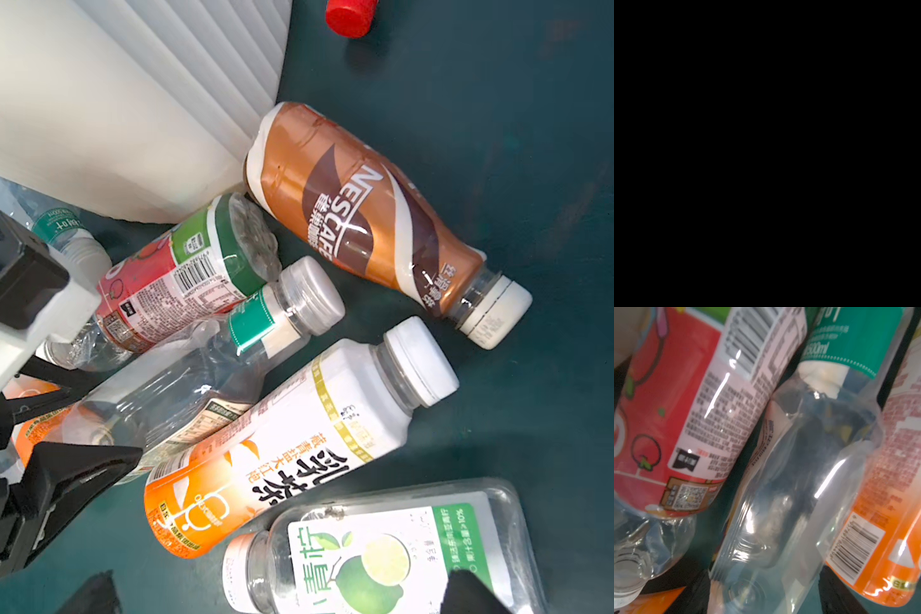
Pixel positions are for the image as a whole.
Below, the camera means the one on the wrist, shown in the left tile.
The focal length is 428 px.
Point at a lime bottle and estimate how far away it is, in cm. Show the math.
Position in the image: (379, 567)
Opposite edges: (223, 586), (534, 560)
Size in the image = sqrt((534 - 223)**2 + (586 - 560)**2) = 312 px
Real size ~ 15.5 cm
Distance from the camera = focal length * real size / size in the image = 428 * 15.5 / 312 = 21.3 cm
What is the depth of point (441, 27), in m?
0.26
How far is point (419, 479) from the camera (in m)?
0.24
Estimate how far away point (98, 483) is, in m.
0.24
